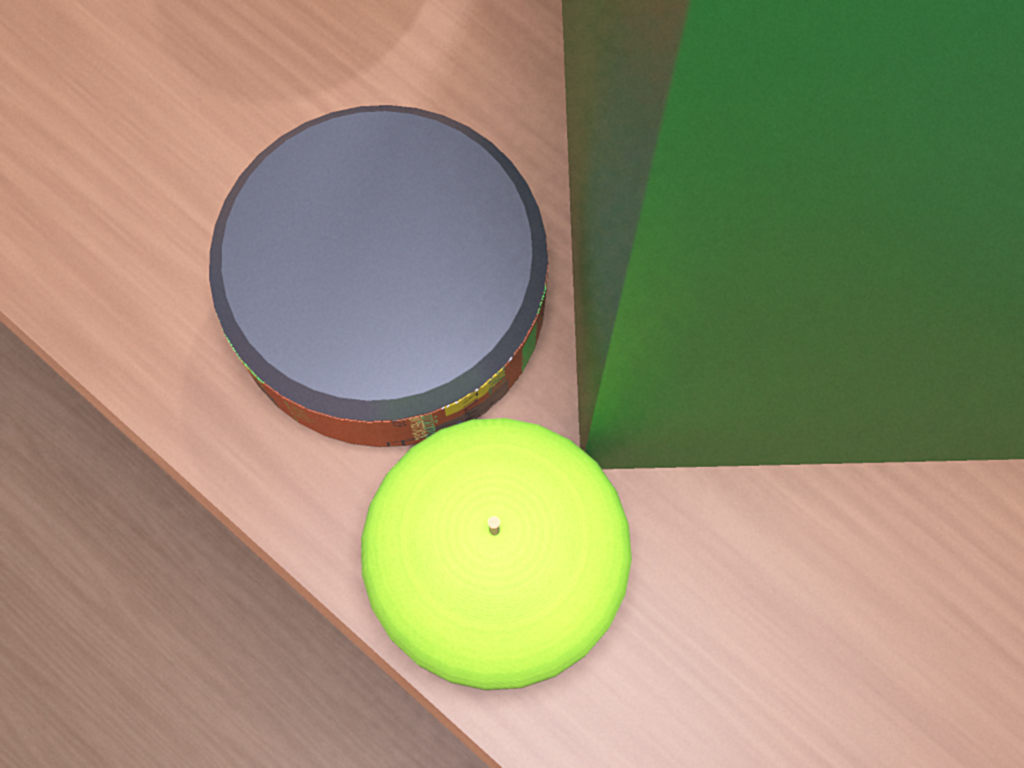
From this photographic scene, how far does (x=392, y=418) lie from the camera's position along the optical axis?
1.019 ft

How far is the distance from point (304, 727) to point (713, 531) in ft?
2.083

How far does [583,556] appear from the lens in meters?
0.279

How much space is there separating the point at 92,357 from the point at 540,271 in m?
0.125

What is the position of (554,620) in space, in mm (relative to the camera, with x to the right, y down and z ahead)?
(9, 51, 278)

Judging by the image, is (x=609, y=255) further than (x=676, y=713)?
No

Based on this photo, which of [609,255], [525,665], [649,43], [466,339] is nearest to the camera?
[649,43]

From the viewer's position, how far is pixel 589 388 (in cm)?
29.7

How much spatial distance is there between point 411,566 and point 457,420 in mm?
59

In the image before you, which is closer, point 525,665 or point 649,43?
point 649,43

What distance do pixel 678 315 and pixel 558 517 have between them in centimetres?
7.2

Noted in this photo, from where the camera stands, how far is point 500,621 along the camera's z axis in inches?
10.82

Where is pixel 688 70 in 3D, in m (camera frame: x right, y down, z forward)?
(0.020, -0.035, 0.143)

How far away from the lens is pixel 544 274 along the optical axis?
321mm

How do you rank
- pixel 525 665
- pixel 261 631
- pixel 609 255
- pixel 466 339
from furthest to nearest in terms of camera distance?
1. pixel 261 631
2. pixel 466 339
3. pixel 525 665
4. pixel 609 255

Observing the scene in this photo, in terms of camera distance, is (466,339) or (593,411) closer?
(593,411)

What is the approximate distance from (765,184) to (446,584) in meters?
0.133

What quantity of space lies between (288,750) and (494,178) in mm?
669

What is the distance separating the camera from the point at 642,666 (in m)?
0.325

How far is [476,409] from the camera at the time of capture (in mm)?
330

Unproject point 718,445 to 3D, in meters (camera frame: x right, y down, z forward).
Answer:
(0.051, 0.015, 0.316)

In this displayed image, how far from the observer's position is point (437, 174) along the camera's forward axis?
325 mm

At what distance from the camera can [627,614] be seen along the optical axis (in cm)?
32.8
